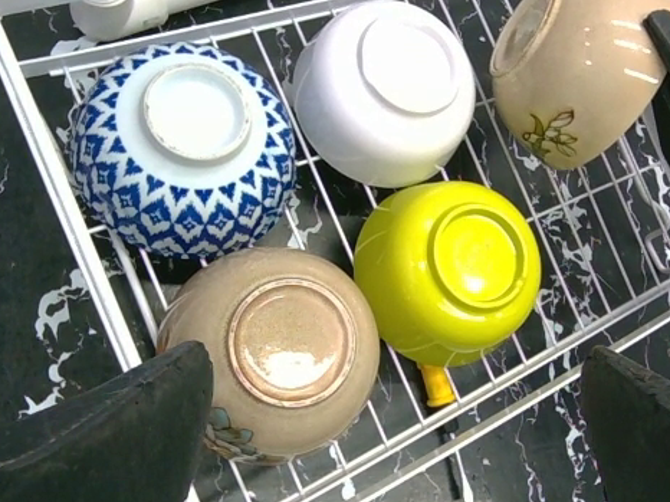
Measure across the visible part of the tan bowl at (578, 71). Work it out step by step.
True size ≈ 9.3 cm
Edge pixels: (503, 27), (650, 100)
Apparent size = √((650 - 503)² + (100 - 27)²) = 164 px
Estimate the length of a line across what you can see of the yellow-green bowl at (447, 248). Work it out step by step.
True size ≈ 9.9 cm
Edge pixels: (412, 187), (486, 350)
Apparent size = √((486 - 412)² + (350 - 187)²) = 179 px
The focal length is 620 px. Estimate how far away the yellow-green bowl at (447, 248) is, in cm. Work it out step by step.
Distance = focal length · true size / apparent size = 620 · 9.9 / 179 = 34.3 cm
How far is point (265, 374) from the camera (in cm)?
27.0
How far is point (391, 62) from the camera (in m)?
0.332
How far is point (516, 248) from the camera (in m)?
0.345
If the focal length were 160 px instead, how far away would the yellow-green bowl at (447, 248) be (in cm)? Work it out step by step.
Distance = focal length · true size / apparent size = 160 · 9.9 / 179 = 8.8 cm
